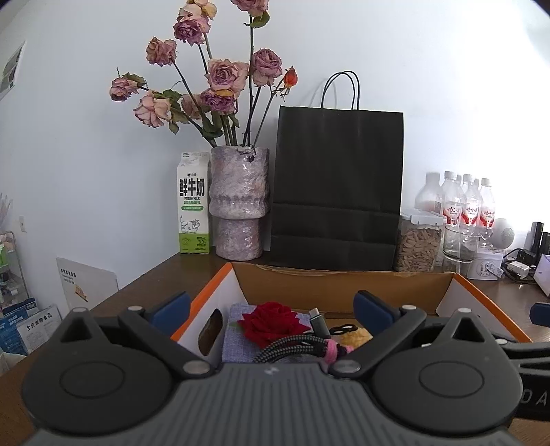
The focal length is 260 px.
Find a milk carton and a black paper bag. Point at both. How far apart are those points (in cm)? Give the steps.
Milk carton: at (193, 237), depth ≈ 57.8 cm
Black paper bag: at (339, 161), depth ≈ 47.8 cm
Offset across the image ≈ 34.8 cm
Depth offset = 57.8 − 47.8 = 10.0 cm
Straight-line distance = √(offset across the image² + depth offset²) = √(34.8² + 10.0²) = 36.2 cm
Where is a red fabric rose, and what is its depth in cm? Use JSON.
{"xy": [272, 321], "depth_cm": 20.7}
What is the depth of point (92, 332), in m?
0.066
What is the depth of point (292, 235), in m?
0.518
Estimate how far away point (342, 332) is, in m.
0.210
